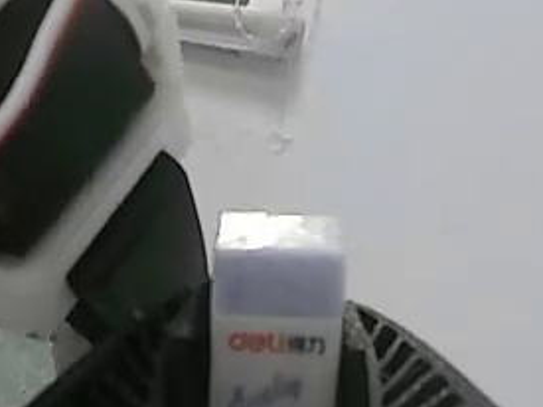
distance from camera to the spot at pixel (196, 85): 72 cm
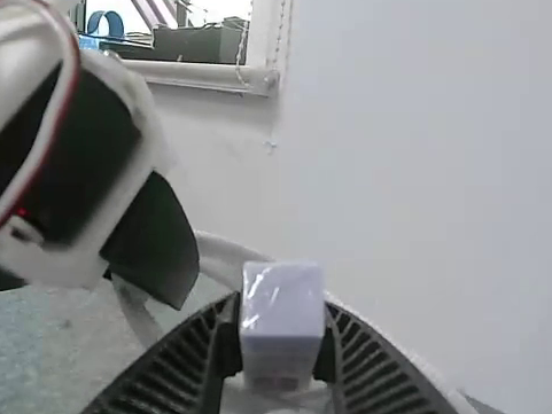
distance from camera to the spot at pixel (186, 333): 11 cm
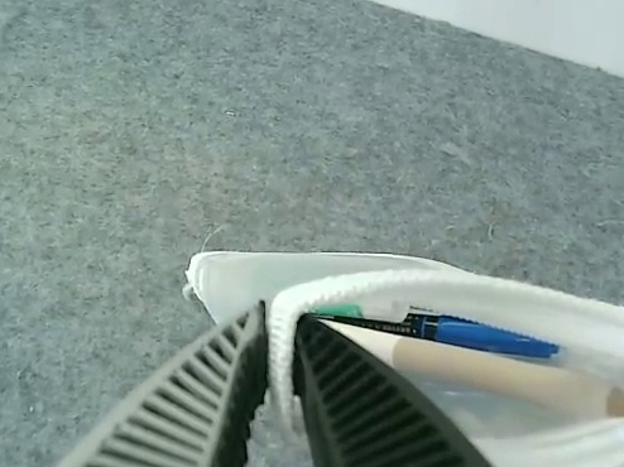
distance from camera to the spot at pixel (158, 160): 34 cm
